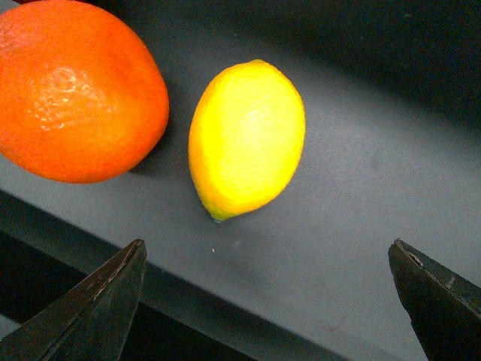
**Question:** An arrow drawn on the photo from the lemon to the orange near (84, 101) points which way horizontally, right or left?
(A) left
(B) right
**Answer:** A

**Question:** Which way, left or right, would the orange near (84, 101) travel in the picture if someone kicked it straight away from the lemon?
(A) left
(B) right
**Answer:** A

